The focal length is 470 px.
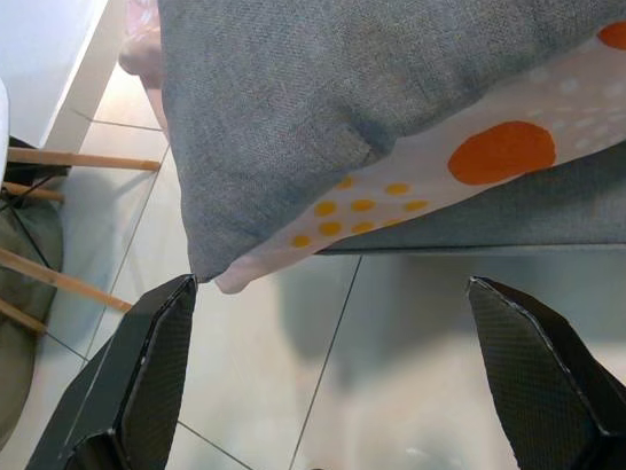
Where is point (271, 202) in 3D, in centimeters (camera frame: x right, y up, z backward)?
(-1.8, 1.4, -19.0)

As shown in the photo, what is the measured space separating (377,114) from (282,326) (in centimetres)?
72.1

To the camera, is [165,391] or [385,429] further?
[385,429]

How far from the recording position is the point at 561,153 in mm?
285

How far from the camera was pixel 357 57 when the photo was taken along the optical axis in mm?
152

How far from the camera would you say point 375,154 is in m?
0.189

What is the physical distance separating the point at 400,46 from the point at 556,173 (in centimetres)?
20.2

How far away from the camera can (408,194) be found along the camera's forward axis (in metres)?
0.295

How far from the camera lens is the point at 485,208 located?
332 mm

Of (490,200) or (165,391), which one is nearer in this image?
(165,391)

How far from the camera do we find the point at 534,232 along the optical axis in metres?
0.322

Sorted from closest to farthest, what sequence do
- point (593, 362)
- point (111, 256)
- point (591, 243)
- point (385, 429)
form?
point (593, 362) < point (591, 243) < point (385, 429) < point (111, 256)

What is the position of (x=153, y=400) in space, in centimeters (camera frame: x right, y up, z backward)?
(-2.7, -2.8, -7.7)

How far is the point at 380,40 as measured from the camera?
149 millimetres

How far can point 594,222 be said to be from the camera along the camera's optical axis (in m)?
0.301

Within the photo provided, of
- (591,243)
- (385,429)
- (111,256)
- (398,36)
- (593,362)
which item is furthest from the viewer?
(111,256)

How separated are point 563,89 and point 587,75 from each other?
0.039 feet

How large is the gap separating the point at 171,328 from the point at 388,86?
11.3 cm

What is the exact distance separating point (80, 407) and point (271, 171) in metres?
0.121

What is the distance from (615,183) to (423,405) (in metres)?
0.508

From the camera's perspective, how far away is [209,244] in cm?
21.1

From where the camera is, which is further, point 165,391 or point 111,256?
point 111,256

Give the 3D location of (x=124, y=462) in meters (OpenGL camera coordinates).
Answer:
(-0.028, -0.034, -0.067)
